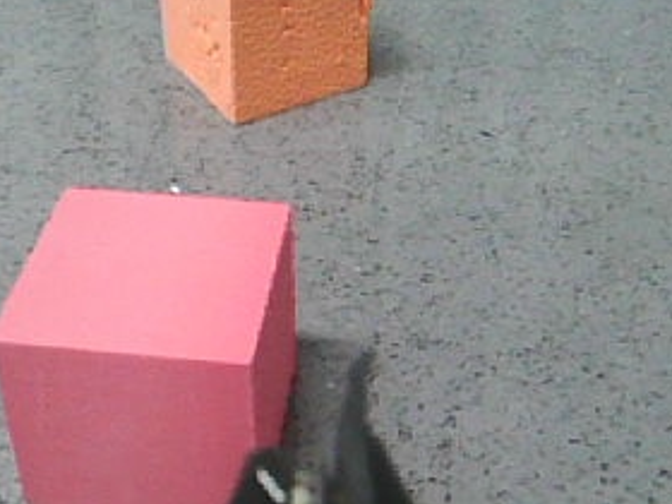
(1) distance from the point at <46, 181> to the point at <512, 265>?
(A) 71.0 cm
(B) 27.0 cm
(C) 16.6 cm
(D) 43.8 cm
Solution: C
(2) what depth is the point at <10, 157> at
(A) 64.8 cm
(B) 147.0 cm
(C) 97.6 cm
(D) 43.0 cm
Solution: D
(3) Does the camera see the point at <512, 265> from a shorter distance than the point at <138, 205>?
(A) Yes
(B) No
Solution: B
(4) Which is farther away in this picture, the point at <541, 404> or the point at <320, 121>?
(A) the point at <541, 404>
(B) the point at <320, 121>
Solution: B
